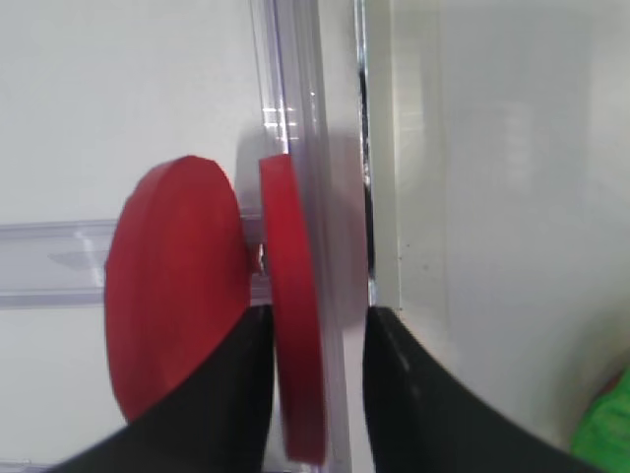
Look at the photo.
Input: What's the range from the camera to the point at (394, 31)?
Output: It's about 15.7 cm away.
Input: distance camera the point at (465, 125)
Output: Looks like 16.2 cm.
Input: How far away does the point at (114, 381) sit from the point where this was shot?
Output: The point at (114, 381) sits about 10.1 cm away.
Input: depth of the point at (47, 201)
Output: Looks like 18.9 cm.
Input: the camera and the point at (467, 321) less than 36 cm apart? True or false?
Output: true
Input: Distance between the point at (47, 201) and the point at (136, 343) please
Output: About 11.4 cm.
